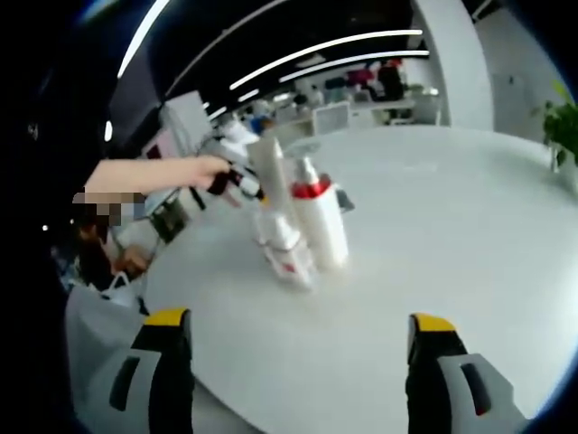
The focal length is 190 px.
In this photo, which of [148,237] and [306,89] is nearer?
[148,237]

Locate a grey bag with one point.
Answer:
[99, 313]

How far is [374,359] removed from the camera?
147mm

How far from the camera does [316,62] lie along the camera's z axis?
10.544ft

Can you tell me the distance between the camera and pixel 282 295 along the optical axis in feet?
0.827

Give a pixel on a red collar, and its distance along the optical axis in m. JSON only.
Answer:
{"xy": [312, 188], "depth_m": 0.194}

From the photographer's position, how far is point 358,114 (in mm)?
1936

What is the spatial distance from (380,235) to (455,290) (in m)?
0.146

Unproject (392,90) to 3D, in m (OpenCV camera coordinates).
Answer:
(1.785, -2.628, 2.708)

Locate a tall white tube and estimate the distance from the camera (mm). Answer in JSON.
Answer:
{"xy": [268, 173], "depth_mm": 212}

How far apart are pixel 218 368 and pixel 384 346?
0.201m

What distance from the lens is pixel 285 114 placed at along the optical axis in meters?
3.328

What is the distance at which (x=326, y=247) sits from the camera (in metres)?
0.231

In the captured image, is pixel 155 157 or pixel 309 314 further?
pixel 155 157

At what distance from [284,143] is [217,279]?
2.568m

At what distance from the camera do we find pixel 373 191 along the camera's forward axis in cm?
38.5

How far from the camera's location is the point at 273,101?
399.6cm

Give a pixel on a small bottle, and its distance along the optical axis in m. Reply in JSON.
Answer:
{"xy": [286, 252], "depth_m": 0.205}

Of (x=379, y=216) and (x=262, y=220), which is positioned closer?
(x=262, y=220)

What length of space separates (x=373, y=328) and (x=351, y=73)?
4.697 metres

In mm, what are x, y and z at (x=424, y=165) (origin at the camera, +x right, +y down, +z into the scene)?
(330, -162, 411)
